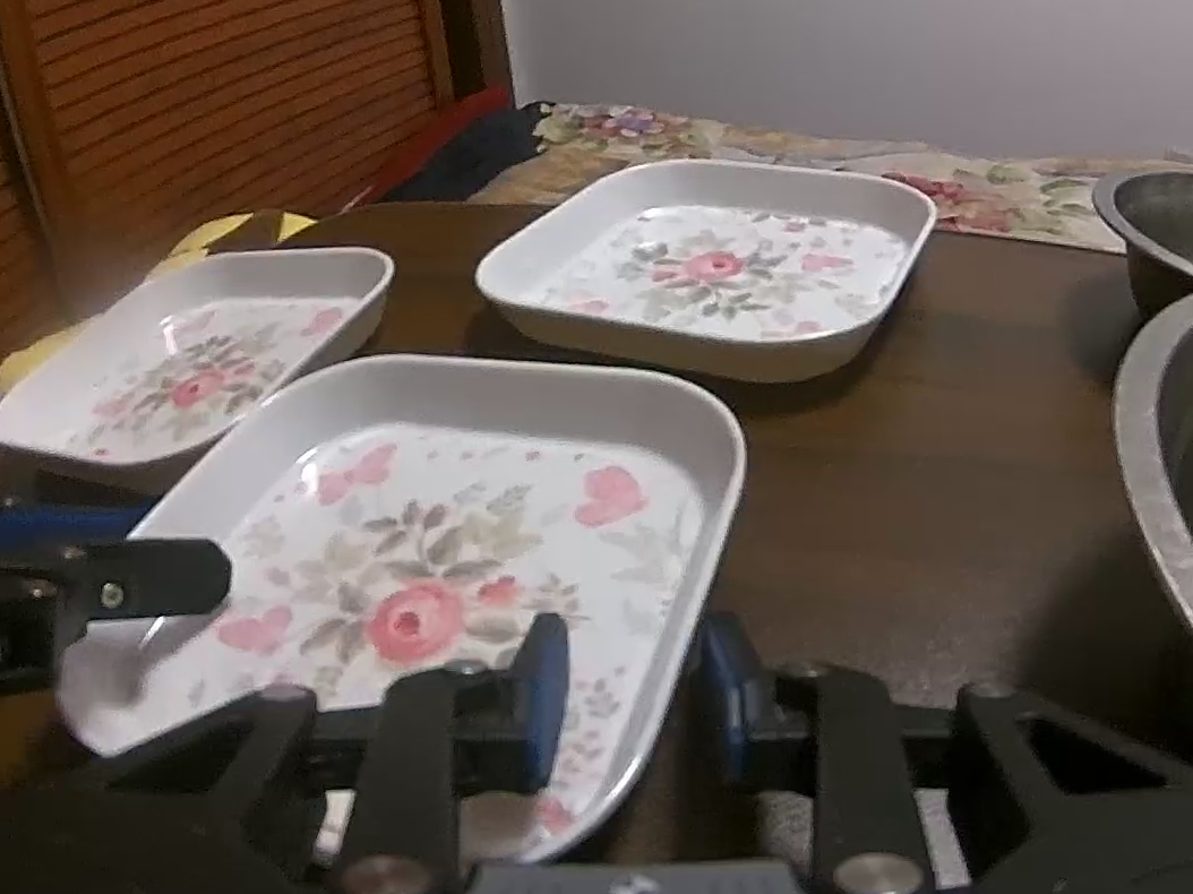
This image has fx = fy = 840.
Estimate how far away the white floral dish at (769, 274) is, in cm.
31.1
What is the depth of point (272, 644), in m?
0.167
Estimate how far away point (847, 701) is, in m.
0.090
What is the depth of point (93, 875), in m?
0.048
